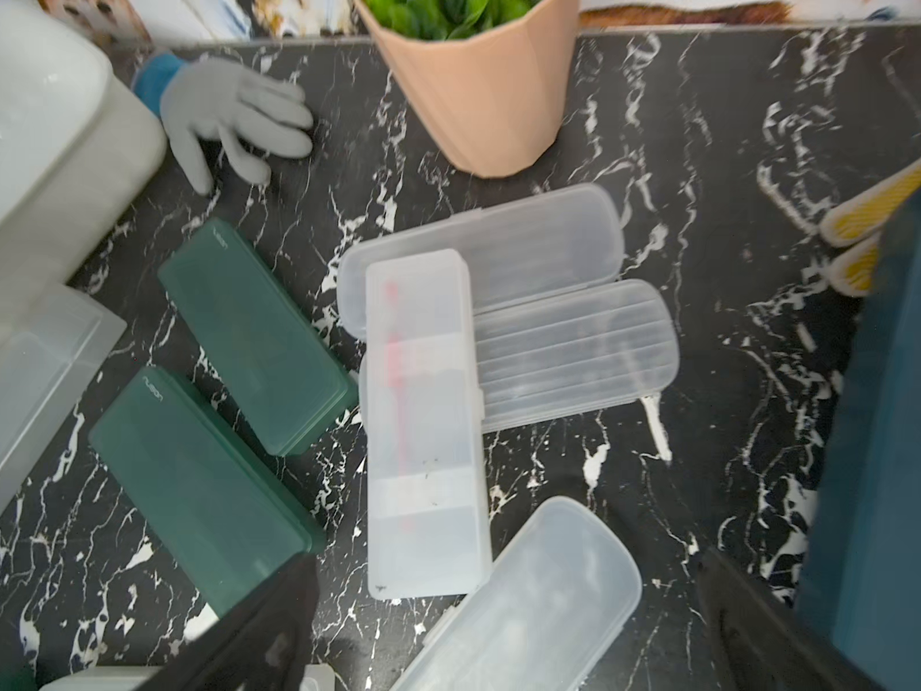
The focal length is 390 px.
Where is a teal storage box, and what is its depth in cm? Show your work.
Position in the image: (290, 387)
Endpoints: (214, 367), (296, 306)
Apparent span = √((296 − 214)² + (367 − 306)²) = 102 px
Physical span ≈ 7.2 cm
Depth = focal length × physical span ÷ apparent span = 390 × 7.2 ÷ 102 = 27.5 cm
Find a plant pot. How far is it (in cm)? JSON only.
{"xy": [482, 87], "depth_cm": 23.0}
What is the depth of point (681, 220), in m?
0.29
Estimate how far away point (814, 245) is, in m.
0.27
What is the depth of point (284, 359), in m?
0.28
